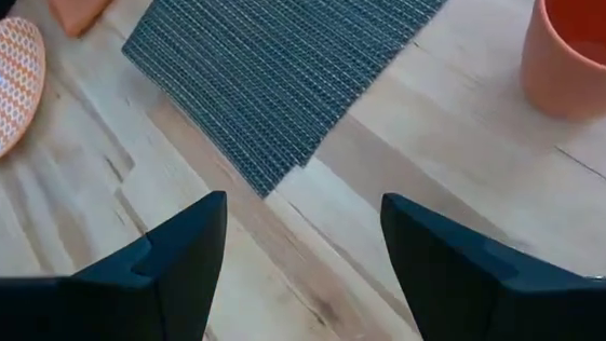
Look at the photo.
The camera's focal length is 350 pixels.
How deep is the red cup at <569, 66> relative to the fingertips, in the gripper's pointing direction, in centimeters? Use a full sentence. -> Looking down the gripper's axis, the fingertips are behind the red cup at <569, 66> by 6.9 centimeters.
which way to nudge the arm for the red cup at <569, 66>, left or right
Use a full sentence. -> Aligning the TCP with the red cup at <569, 66> requires a shift to the right.
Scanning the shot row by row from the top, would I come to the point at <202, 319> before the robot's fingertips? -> No.
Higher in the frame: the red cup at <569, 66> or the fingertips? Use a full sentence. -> The red cup at <569, 66> is higher in the frame.
